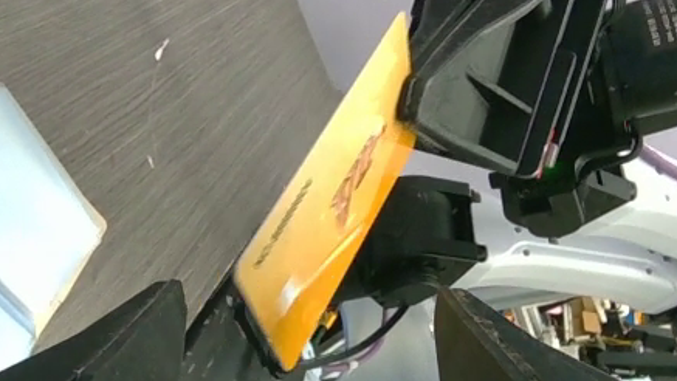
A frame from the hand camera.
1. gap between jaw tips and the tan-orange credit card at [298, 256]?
1.5 cm
